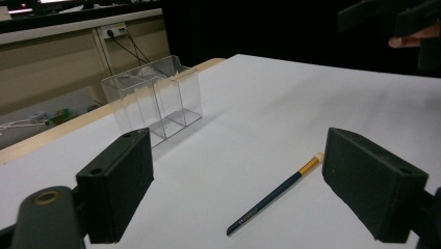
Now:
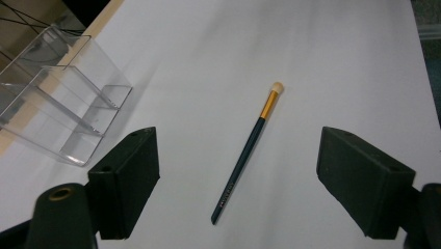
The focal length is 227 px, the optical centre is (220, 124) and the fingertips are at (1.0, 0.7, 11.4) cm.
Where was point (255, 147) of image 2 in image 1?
[286, 192]
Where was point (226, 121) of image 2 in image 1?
[267, 165]
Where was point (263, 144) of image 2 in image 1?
[294, 193]
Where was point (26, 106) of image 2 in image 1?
[132, 95]
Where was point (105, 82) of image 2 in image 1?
[185, 105]
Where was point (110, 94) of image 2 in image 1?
[185, 114]
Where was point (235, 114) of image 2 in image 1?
[277, 163]
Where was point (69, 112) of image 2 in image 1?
[157, 111]
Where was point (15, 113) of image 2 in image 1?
[123, 97]
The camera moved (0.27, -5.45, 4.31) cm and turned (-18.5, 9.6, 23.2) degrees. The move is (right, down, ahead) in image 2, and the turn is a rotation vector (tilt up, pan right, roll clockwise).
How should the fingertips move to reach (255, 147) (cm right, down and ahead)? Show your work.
In image 1: (286, 192)
Lens distortion: small
Without the rotation = (286, 192) rotated by (18.5, -9.6, -23.2) degrees = (252, 96)
Parallax in y = 96 - 147 = -51 px
Pixels from centre = 96 - 124 = -28 px
Depth = (focal length * move down - pixels from centre * move ahead) / parallax = (227 * (-5.45) - (-28) * 4.31) / (-51) = (-1237.15 - (-120.68)) / (-51) = -1116.47 / (-51) = 21.9 cm
Right of the camera = (x - centre x) * depth / focal length = (255 - 220) * 21.9 / 227 = 3.4 cm
Down from the camera = (y - centre y) * depth / focal length = (147 - 124) * 21.9 / 227 = 2.2 cm
Offset = (right, down, depth) - fingertips = (3.4, 2.2, 21.9) - (1.0, 0.7, 11.4) = (2.4, 1.5, 10.5) cm
Between the fingers? no
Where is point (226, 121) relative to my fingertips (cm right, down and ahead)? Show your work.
In image 1: (267, 165)
Lens distortion: small
Without the rotation = (267, 165) rotated by (18.5, -9.6, -23.2) degrees = (227, 79)
Parallax in y = 79 - 121 = -42 px
Pixels from centre = 79 - 124 = -45 px
Depth = (focal length * move down - pixels from centre * move ahead) / parallax = (227 * (-5.45) - (-45) * 4.31) / (-42) = (-1237.15 - (-193.95)) / (-42) = -1043.2 / (-42) = 24.8 cm
Right of the camera = (x - centre x) * depth / focal length = (226 - 220) * 24.8 / 227 = 0.7 cm
Down from the camera = (y - centre y) * depth / focal length = (121 - 124) * 24.8 / 227 = -0.3 cm
Offset = (right, down, depth) - fingertips = (0.7, -0.3, 24.8) - (1.0, 0.7, 11.4) = (-0.3, -1.0, 13.4) cm
Between the fingers? no
